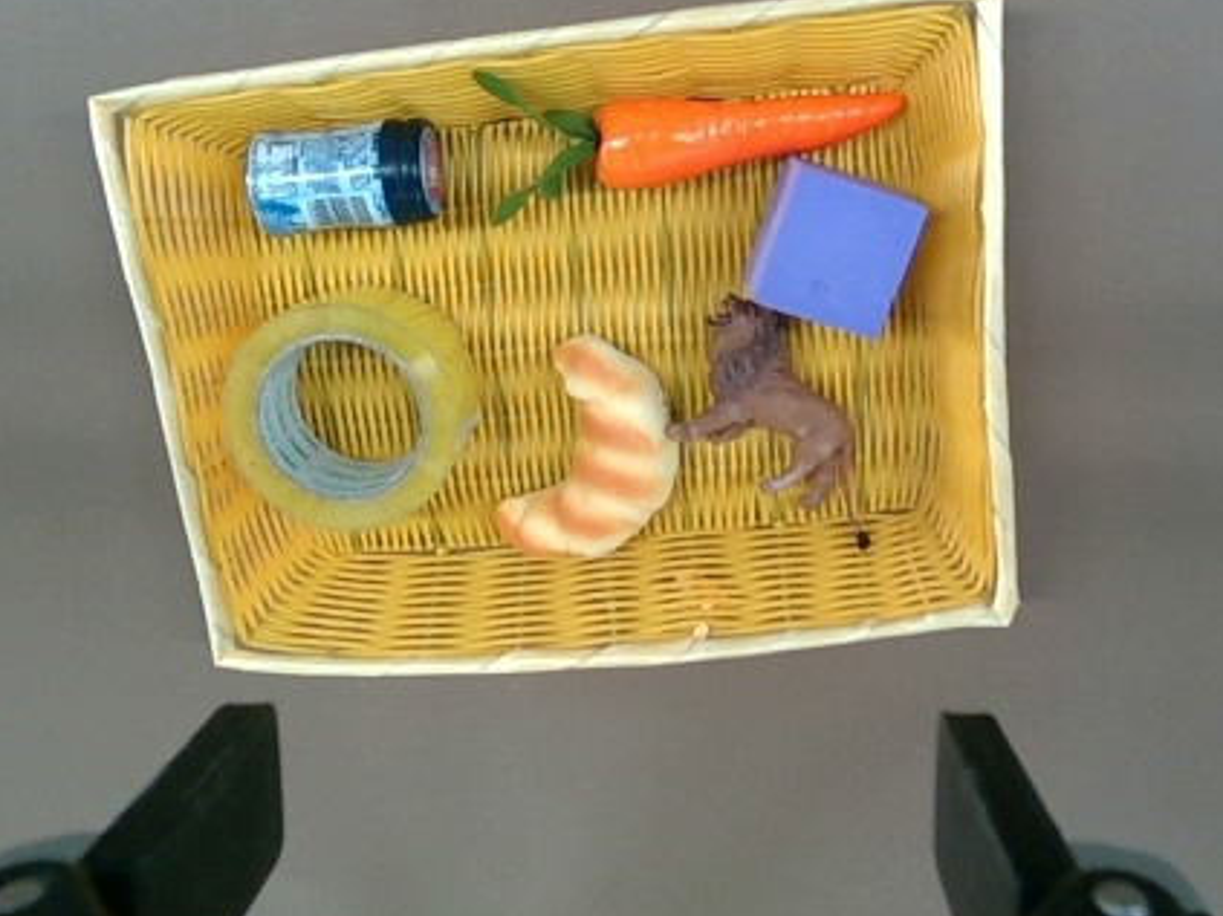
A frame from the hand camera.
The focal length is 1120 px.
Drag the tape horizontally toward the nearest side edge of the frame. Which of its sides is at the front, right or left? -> left
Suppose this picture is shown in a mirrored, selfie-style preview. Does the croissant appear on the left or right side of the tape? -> left
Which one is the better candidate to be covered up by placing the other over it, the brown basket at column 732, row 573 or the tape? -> the tape
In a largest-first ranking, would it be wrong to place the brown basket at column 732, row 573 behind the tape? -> yes
